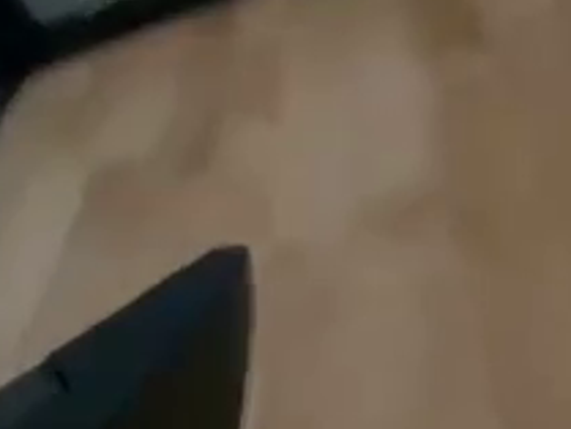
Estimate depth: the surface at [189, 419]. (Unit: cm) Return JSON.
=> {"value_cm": 8.1}
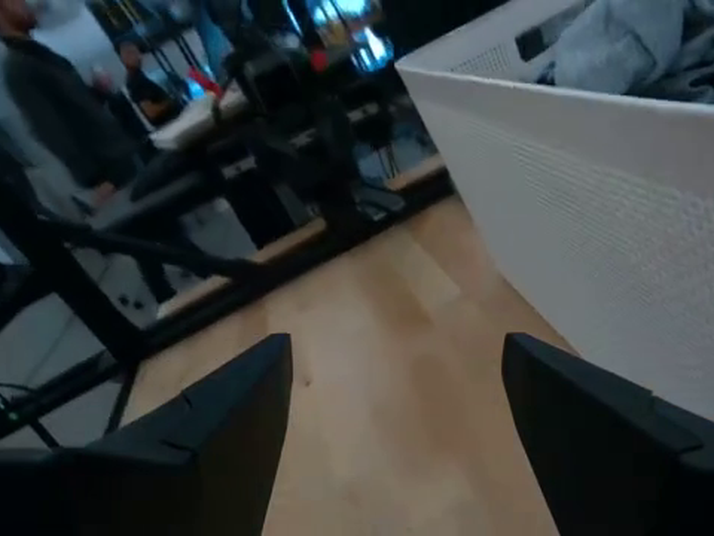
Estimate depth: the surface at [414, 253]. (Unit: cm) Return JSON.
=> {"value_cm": 60.9}
